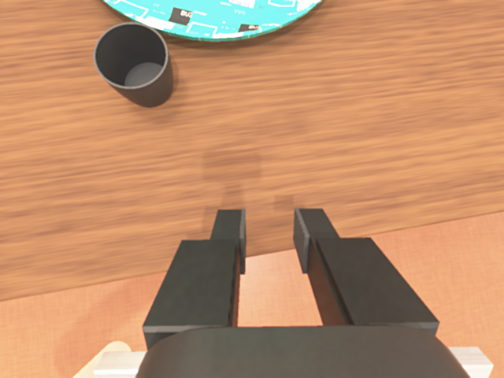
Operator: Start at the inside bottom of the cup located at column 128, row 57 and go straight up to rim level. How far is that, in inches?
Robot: 1.5 in.
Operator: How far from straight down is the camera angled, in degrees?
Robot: 9 deg.
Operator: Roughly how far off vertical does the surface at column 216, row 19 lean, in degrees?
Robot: 90 deg.
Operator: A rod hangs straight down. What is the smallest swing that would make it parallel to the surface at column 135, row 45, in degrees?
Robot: 7 deg.
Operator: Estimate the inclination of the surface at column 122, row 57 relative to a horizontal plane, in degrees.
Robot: 81 deg.
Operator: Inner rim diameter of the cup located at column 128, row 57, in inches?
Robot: 2.0 in.
